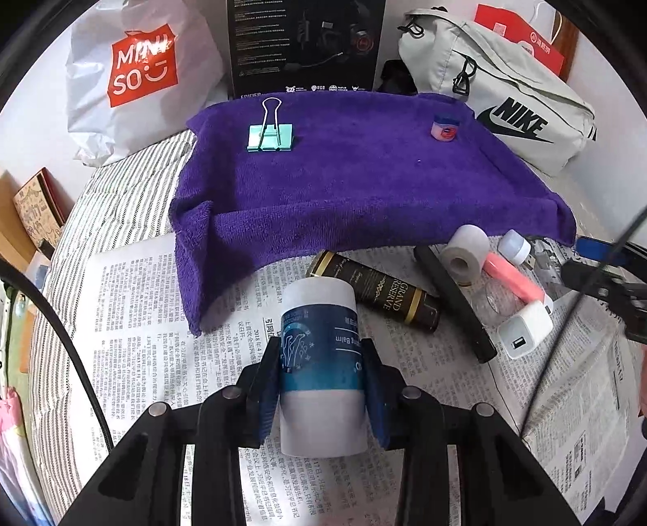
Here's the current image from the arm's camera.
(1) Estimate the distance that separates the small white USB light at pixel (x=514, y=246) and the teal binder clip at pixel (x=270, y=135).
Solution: Between the small white USB light at pixel (x=514, y=246) and the teal binder clip at pixel (x=270, y=135), the distance is 23.1 cm.
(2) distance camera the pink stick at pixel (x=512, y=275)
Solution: The z-distance from the camera to the pink stick at pixel (x=512, y=275) is 14.4 cm.
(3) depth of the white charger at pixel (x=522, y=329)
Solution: In camera coordinates, the white charger at pixel (x=522, y=329) has a depth of 10.9 cm.
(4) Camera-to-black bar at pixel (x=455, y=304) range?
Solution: The black bar at pixel (x=455, y=304) lies at roughly 12.6 cm from the camera.
